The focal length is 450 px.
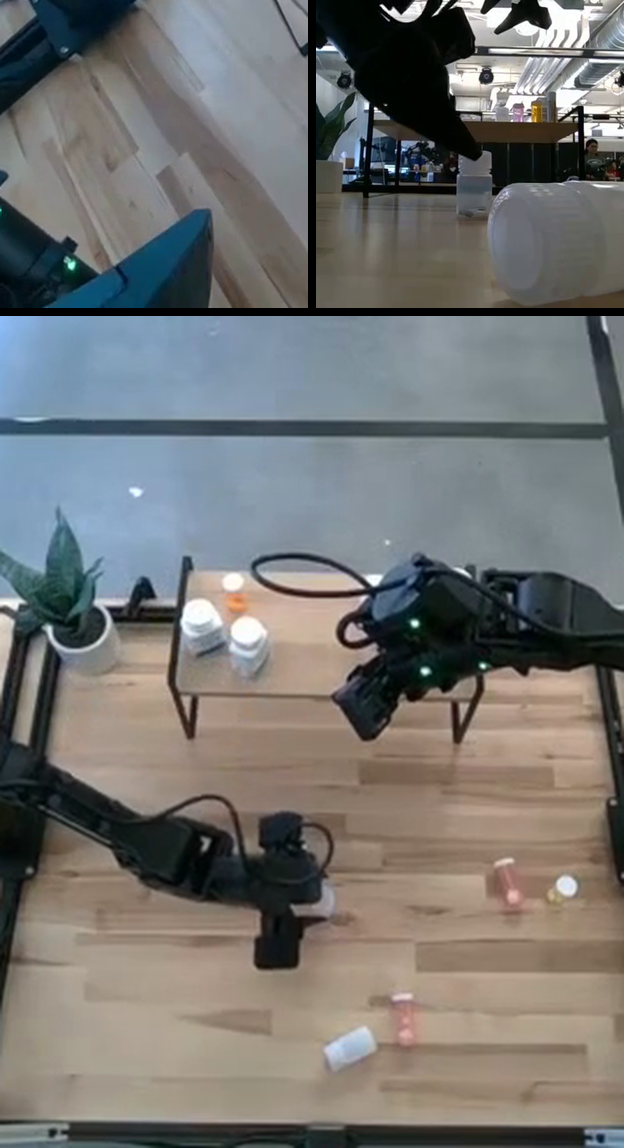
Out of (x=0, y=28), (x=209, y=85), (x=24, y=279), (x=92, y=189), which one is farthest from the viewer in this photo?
(x=0, y=28)

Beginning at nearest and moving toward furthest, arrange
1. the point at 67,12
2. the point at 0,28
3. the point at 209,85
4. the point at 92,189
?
the point at 209,85
the point at 92,189
the point at 67,12
the point at 0,28

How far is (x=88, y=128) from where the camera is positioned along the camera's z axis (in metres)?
0.568

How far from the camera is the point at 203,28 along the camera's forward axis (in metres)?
0.525

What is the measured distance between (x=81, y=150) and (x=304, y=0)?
1.114 feet

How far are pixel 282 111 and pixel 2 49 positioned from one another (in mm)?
402

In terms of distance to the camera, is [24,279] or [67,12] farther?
[67,12]

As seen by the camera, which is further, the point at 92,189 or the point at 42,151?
the point at 42,151

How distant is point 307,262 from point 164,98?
0.245m

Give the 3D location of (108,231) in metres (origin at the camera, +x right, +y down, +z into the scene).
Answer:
(-0.045, 0.083, 0.510)

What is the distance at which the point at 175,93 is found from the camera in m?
0.517

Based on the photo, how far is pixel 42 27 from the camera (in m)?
0.630

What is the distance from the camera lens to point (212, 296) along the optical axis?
428 millimetres

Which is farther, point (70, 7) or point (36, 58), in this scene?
point (36, 58)

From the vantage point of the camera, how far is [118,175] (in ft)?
1.719

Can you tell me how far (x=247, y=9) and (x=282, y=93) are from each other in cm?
11.8

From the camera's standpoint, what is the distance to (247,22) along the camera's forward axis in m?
0.496

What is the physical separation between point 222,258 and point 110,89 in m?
0.252

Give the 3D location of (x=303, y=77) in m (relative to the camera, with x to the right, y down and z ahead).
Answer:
(0.152, -0.080, 0.443)

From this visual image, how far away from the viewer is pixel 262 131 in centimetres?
44.9

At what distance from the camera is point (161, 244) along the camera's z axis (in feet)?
0.281

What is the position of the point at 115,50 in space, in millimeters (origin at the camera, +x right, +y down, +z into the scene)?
(-44, -128, 582)

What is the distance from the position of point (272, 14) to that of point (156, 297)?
47.0cm
